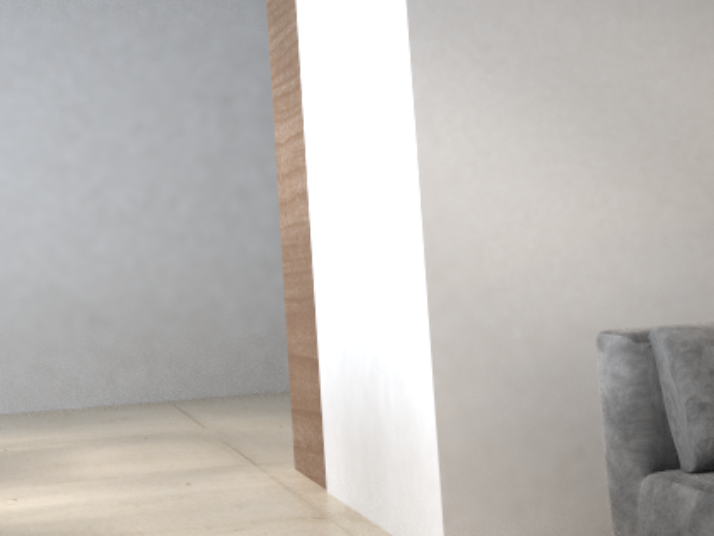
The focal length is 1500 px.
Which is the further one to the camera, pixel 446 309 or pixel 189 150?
pixel 189 150

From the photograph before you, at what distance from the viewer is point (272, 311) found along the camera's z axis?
850 cm

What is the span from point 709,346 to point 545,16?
45.9 inches

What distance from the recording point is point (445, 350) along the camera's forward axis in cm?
399

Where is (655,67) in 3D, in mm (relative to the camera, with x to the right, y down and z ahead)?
(817, -552, 4138)

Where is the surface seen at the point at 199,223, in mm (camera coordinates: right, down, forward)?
(-882, -250, 8388)

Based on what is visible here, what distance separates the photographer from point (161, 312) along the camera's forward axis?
27.4 ft

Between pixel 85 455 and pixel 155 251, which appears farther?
pixel 155 251

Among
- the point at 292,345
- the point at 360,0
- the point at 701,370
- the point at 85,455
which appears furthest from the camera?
the point at 85,455

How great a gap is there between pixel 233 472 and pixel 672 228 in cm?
225

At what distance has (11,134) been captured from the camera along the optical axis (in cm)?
811

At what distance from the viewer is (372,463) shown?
4632 mm

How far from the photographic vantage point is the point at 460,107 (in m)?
3.99

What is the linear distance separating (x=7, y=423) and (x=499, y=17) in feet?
14.8

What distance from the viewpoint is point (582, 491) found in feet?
13.4

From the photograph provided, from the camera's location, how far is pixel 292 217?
5.51 meters

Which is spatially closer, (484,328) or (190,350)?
(484,328)

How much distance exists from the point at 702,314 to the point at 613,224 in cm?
35

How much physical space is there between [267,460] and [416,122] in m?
2.39

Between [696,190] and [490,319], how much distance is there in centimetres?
69

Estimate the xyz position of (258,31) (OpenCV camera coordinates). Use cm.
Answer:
(-56, -135, 846)

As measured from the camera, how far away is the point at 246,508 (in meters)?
5.01

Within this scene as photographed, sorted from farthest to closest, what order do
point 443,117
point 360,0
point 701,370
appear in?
point 360,0, point 443,117, point 701,370
